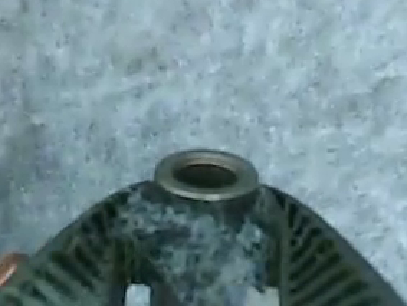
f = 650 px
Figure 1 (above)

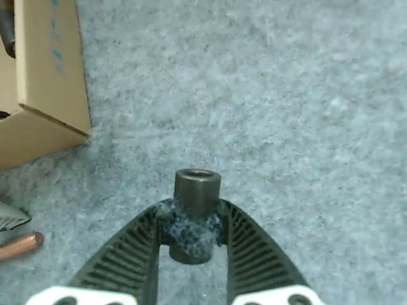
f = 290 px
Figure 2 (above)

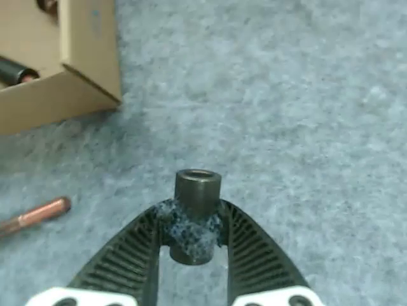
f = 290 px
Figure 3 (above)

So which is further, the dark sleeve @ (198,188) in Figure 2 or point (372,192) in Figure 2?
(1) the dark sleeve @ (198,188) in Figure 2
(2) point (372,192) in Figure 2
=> 2
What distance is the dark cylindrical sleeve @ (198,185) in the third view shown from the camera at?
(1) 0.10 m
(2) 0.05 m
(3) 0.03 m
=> 1
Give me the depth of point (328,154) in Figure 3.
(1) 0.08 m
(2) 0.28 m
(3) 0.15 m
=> 3
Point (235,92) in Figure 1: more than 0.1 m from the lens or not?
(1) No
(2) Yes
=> 2
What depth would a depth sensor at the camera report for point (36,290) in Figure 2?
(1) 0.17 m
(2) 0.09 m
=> 1
